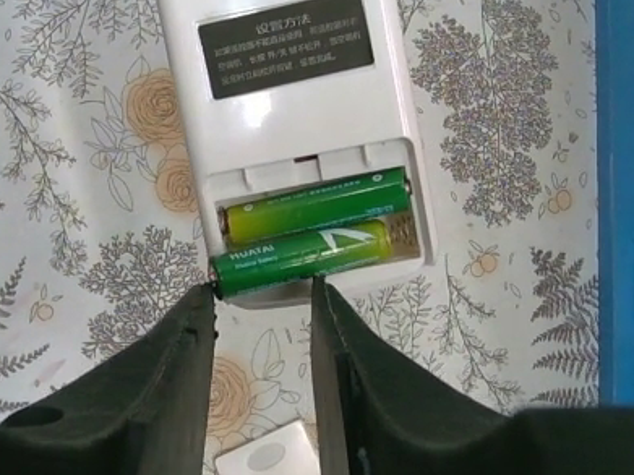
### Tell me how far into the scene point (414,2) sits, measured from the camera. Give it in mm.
356 mm.

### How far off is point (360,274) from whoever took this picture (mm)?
152 mm.

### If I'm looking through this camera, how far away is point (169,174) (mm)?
316 mm.

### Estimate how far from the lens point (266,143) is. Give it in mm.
142 mm.

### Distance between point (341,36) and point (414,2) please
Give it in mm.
238 mm.

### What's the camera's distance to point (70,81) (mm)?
306 mm.

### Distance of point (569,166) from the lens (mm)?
373 mm.

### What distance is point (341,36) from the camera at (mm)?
140 mm.

